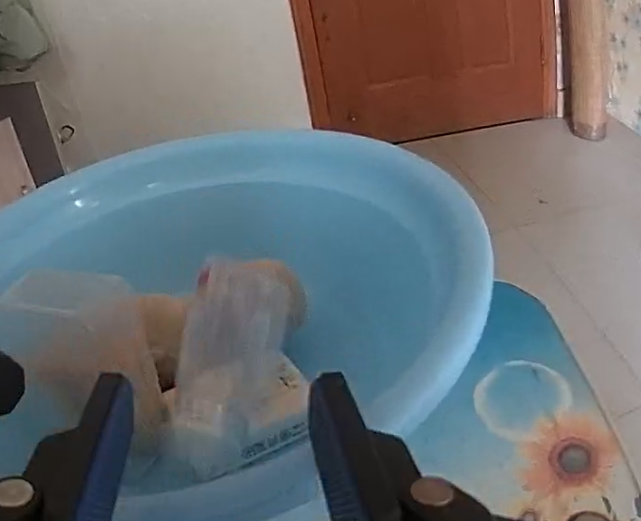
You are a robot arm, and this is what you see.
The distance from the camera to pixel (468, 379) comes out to 26.3 cm.
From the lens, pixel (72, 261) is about 28.7 cm away.
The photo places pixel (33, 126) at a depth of 123.8 cm.
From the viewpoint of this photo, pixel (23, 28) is 106.5 cm away.
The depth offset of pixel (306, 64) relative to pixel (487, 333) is 129.7 cm.
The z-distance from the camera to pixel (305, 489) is 12.0 cm.
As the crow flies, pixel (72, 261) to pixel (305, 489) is 22.1 cm.
